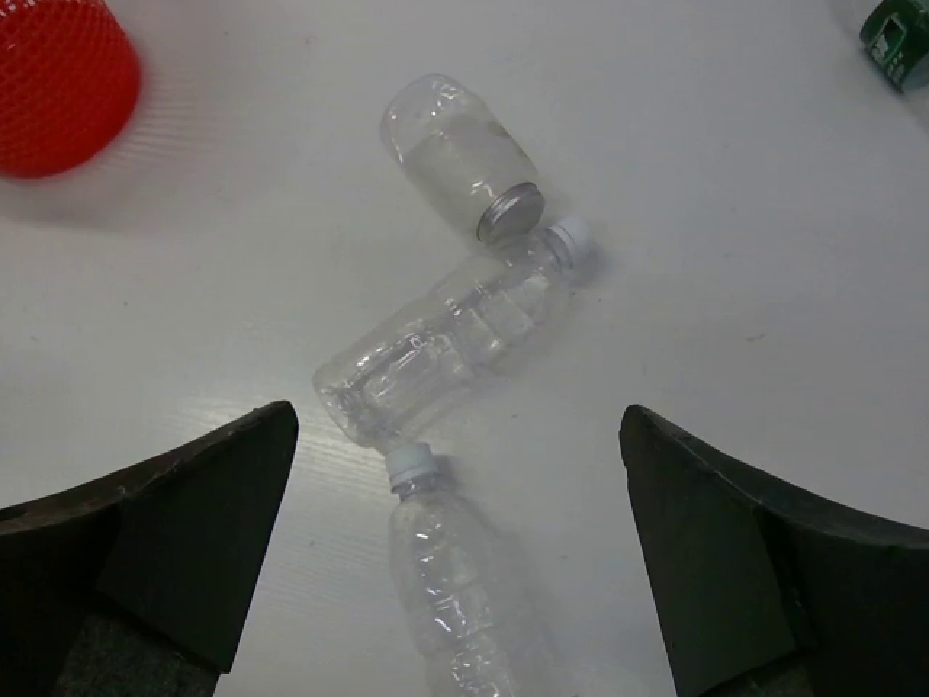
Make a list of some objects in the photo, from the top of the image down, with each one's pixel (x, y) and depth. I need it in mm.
- red mesh basket: [70, 76]; 434 mm
- clear plastic bottle: [442, 135]; 402 mm
- clear plastic bottle: [382, 389]; 411 mm
- clear plastic bottle: [471, 620]; 361 mm

